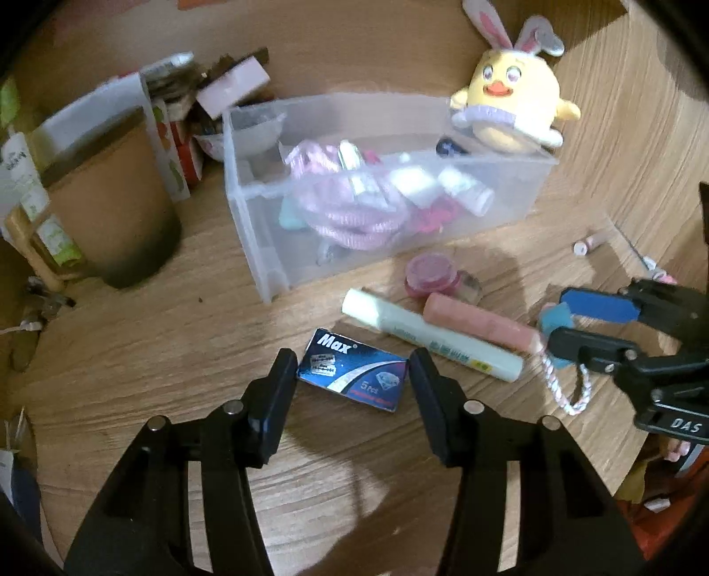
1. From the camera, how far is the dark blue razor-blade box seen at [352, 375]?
4.8 inches
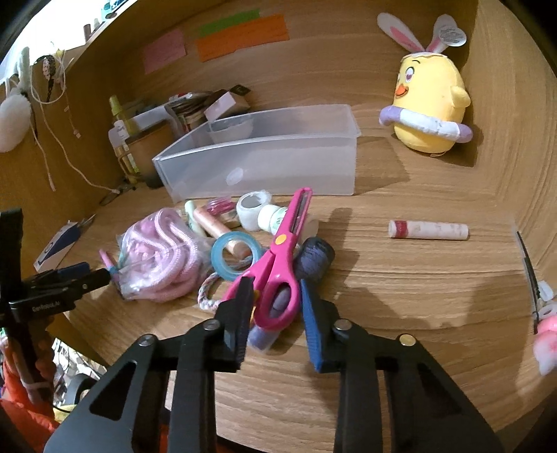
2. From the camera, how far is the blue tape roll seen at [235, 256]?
7.3 inches
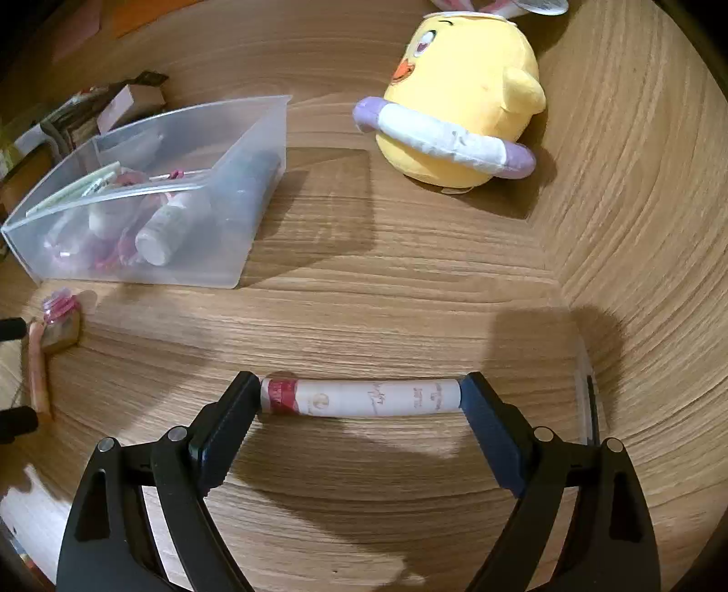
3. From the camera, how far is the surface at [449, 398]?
4.3 inches
